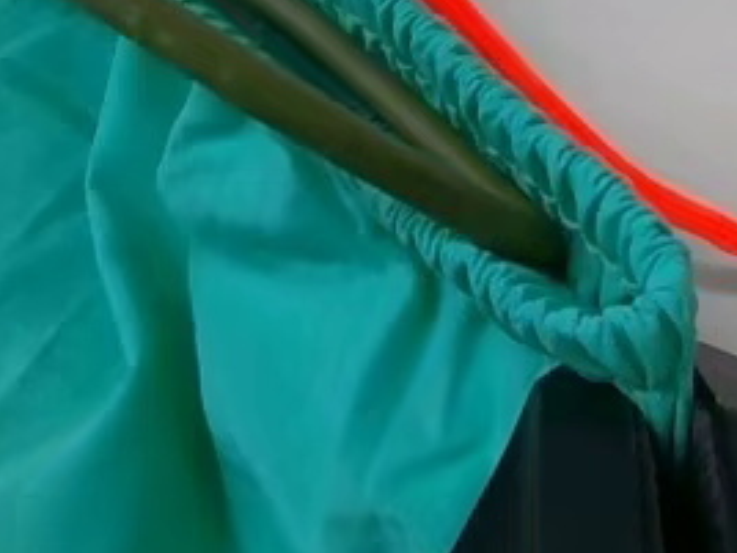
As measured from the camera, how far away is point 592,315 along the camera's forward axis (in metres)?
0.079

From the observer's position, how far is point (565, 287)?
0.285ft

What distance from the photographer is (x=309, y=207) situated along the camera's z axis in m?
0.123

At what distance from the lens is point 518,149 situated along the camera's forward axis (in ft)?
0.293

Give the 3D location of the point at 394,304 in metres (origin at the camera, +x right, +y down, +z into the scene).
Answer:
(0.003, 0.003, 0.111)

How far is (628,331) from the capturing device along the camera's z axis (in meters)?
0.076

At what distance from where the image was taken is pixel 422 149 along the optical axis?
96 millimetres

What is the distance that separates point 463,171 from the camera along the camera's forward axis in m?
0.093

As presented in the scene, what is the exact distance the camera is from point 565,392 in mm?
75

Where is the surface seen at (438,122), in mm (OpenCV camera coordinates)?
(7, -14, 97)

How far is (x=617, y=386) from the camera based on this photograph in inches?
2.98

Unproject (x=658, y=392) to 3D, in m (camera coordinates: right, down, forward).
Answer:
(0.020, 0.008, 0.074)
